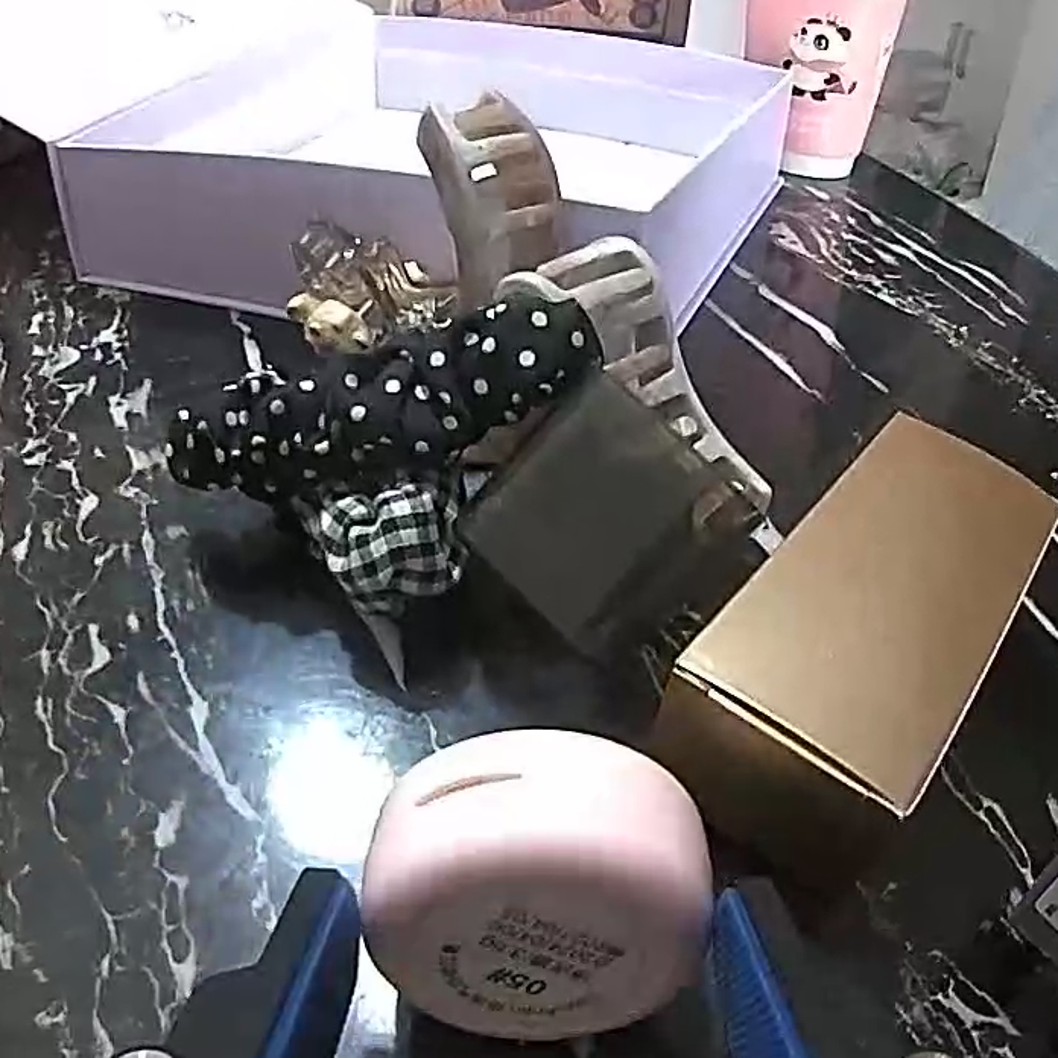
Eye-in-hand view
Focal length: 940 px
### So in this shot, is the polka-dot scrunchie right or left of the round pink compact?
left

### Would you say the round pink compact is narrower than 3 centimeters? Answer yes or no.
No.

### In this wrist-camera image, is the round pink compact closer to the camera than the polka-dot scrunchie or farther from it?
closer

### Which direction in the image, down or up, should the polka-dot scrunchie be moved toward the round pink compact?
down

